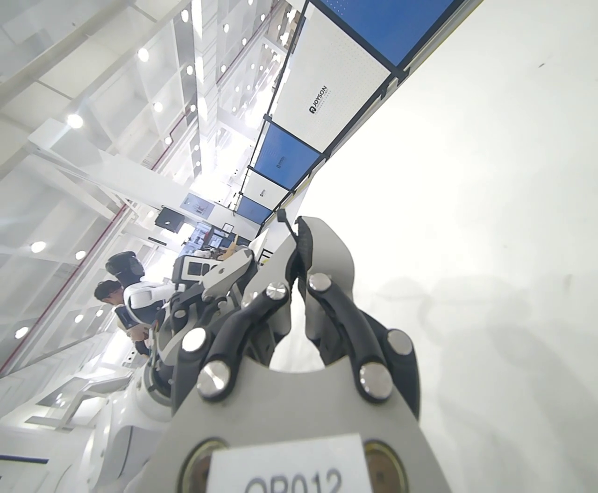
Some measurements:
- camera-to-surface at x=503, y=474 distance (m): 0.092
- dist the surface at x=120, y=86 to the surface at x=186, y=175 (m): 2.429
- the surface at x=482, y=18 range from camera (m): 0.252
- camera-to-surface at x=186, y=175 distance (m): 6.578
